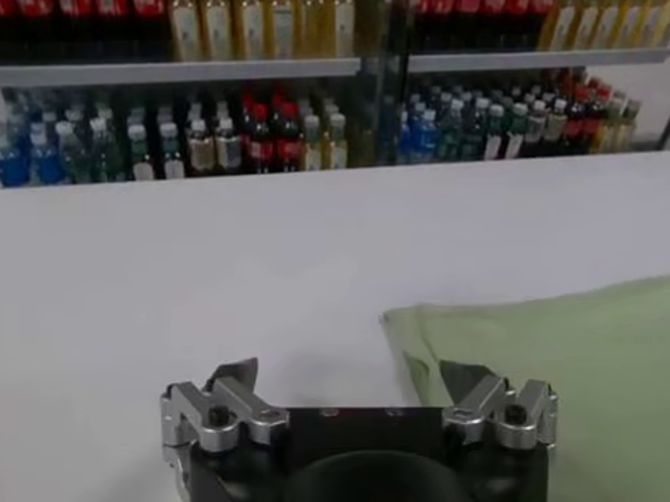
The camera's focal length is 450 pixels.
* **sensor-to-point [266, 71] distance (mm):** 1037
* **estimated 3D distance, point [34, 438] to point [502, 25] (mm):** 1314
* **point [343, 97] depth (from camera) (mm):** 1255
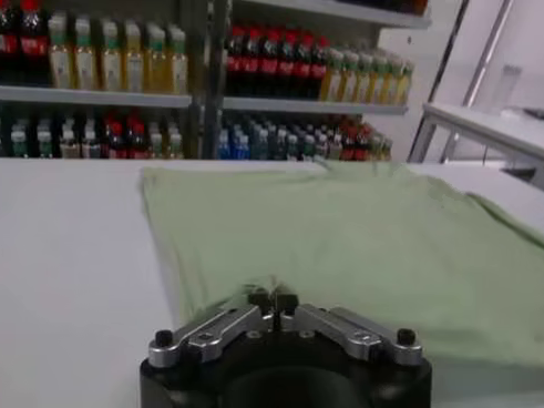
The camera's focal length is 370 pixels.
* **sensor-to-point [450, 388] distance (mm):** 313
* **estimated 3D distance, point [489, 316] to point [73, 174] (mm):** 549
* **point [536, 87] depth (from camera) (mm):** 2835
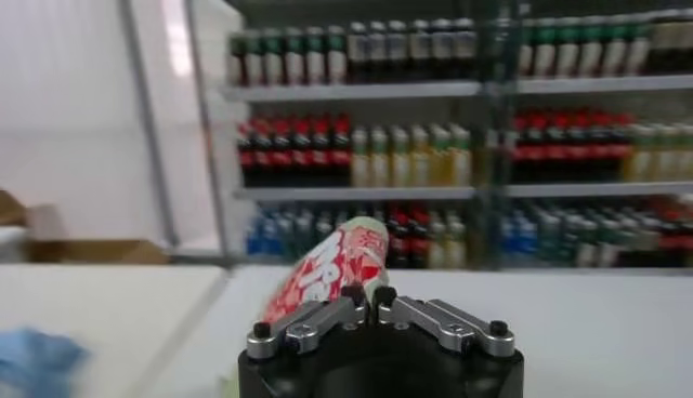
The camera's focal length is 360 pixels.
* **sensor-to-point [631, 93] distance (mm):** 1454
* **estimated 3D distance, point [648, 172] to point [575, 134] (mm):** 296
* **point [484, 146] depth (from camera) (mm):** 1183
